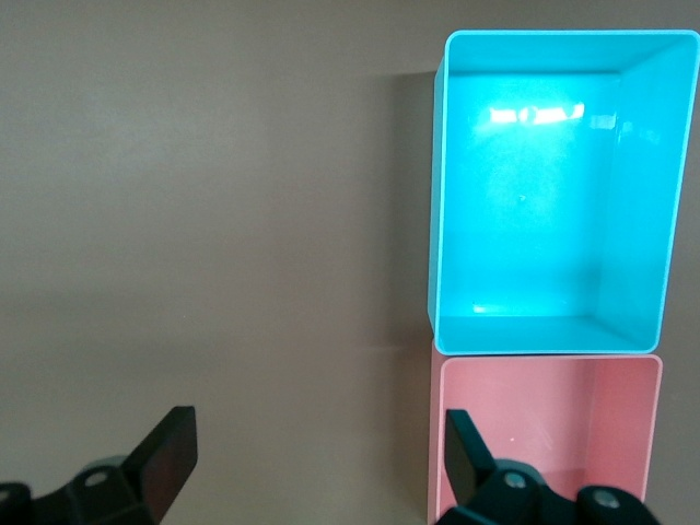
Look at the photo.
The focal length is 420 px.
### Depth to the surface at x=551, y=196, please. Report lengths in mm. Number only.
517

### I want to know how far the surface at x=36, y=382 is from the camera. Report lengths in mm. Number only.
557

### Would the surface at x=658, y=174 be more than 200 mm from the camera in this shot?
yes

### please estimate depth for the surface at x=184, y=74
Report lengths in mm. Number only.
487

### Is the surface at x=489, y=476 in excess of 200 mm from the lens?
no

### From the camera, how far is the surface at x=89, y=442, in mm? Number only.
574

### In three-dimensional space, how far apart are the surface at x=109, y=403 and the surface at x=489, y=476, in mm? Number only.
594

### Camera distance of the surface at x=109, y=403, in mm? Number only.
564

